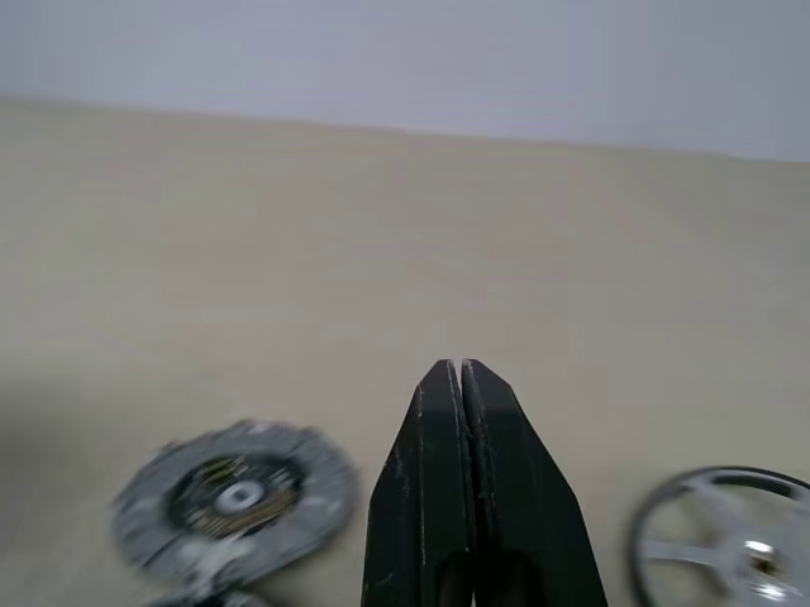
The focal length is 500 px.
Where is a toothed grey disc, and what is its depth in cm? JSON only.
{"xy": [234, 502], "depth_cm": 16.6}
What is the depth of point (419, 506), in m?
0.06
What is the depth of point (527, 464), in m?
0.07
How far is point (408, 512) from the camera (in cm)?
6.4
